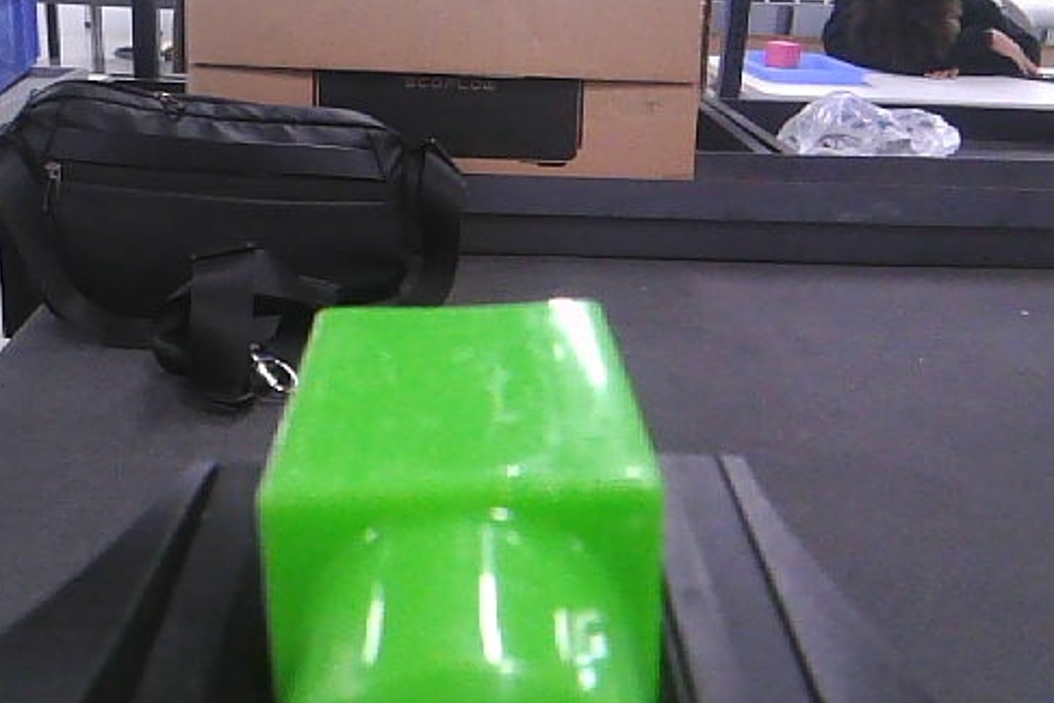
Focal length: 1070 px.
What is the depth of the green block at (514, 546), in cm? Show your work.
True size ~ 3.1 cm
Endpoints: (264, 550), (660, 544)
Size in the image = sqrt((660 - 264)**2 + (550 - 544)**2) = 396 px
Distance from the camera = focal length * true size / size in the image = 1070 * 3.1 / 396 = 8.4 cm
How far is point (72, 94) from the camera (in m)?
0.767
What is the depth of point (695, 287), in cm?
89.2
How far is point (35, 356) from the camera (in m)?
0.727
